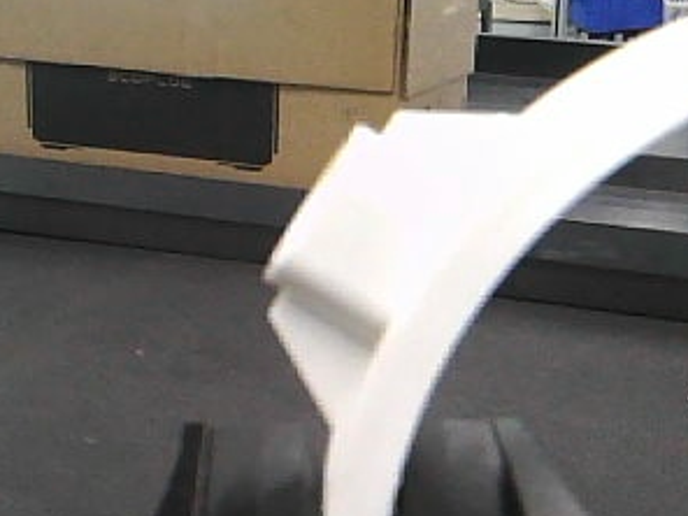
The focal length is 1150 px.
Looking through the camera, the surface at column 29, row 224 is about forty-two inches away.
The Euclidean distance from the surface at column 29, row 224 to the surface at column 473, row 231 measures forty-one inches.
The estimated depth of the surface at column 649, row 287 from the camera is thirty-six inches.
